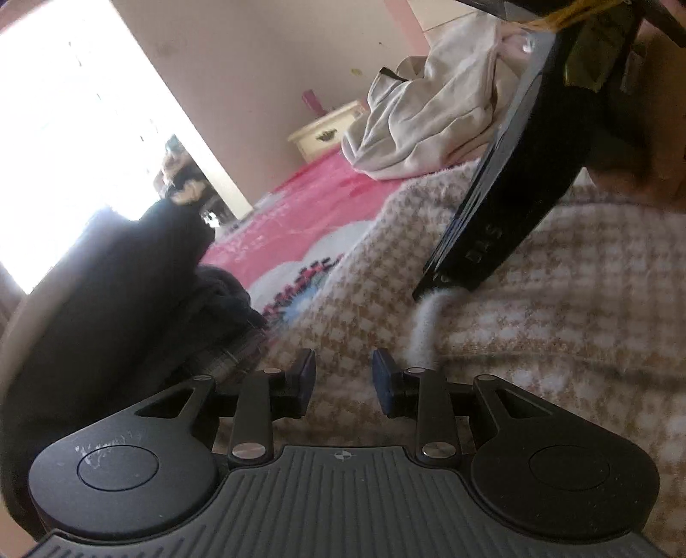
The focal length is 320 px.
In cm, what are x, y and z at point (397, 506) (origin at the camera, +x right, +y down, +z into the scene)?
(0.9, 3.9, 4.6)

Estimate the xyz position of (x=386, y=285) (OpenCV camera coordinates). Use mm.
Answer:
(24, 2, 185)

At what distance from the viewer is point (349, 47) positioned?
1.370 meters

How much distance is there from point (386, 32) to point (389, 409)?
1.683m

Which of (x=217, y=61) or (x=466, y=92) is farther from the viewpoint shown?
(x=217, y=61)

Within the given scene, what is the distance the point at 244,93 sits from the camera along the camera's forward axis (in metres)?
1.479

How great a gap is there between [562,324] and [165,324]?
0.217m

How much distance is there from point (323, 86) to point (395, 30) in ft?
1.957

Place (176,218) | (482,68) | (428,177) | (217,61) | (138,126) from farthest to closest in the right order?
(138,126)
(217,61)
(482,68)
(428,177)
(176,218)

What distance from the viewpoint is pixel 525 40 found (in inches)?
13.81

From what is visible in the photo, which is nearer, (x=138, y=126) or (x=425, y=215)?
(x=425, y=215)

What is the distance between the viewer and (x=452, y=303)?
151 millimetres

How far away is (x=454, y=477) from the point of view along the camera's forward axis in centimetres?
5.2

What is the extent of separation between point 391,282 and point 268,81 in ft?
6.012

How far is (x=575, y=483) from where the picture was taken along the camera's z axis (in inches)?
1.63

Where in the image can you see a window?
(64, 128)

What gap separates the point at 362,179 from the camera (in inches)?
19.38

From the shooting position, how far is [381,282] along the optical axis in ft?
0.610
